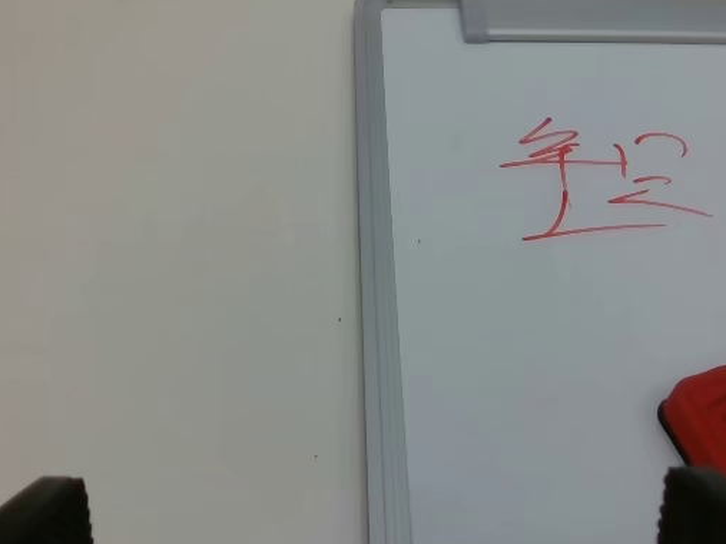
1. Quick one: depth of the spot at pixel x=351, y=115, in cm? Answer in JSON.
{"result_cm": 48.2}
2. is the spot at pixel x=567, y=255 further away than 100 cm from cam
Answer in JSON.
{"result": false}
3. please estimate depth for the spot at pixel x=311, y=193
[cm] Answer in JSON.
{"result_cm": 44.3}
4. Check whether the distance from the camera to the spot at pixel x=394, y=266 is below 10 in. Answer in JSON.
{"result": false}
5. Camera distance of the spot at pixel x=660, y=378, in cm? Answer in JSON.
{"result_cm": 38.1}
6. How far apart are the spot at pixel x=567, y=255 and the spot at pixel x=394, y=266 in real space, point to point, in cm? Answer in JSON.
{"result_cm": 8.4}
